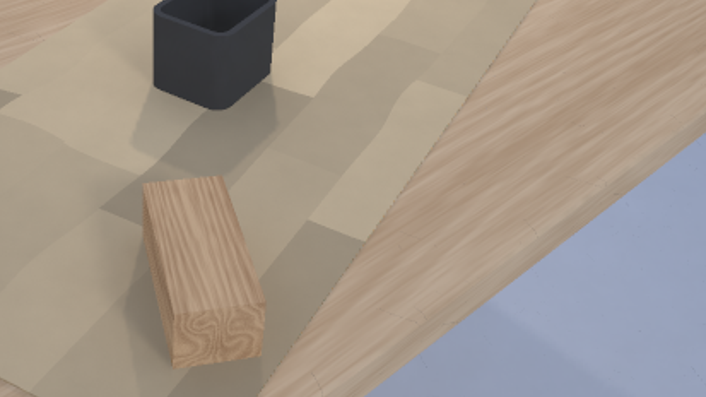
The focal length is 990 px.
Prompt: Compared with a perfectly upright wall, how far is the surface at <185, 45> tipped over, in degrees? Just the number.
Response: 0

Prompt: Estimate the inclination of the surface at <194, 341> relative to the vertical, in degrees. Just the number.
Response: 0

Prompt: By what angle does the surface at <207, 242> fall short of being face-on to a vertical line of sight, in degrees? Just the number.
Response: 0

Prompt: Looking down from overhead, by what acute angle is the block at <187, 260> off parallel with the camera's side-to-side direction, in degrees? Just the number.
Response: 72

